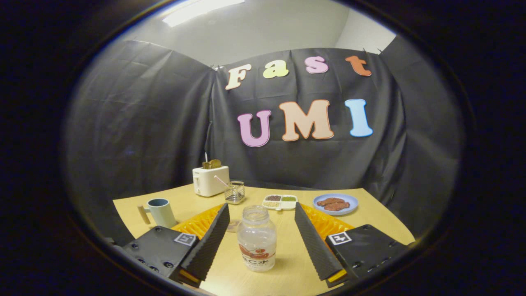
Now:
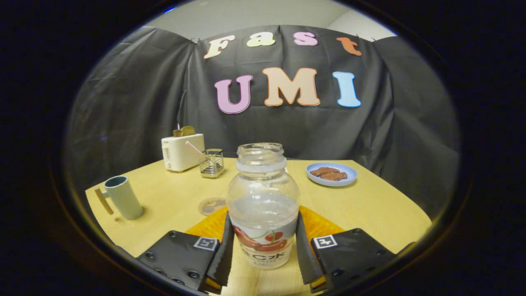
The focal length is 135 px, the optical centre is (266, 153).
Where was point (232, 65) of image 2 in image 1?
[252, 99]
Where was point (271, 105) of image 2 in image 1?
[288, 140]
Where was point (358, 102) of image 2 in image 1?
[370, 131]
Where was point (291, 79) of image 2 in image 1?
[306, 114]
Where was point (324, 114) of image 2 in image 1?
[337, 146]
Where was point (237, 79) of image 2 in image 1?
[257, 114]
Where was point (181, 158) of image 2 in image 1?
[209, 186]
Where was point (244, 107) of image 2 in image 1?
[265, 142]
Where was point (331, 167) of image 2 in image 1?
[337, 197]
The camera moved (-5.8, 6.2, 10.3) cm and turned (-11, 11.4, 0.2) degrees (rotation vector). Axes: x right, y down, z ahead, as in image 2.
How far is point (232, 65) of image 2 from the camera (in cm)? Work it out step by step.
In image 1: (252, 99)
Lens distortion: too large to triangulate
Estimated depth ≈ 81.7 cm
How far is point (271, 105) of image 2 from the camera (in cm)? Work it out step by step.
In image 1: (288, 140)
Lens distortion: too large to triangulate
Estimated depth ≈ 82.4 cm
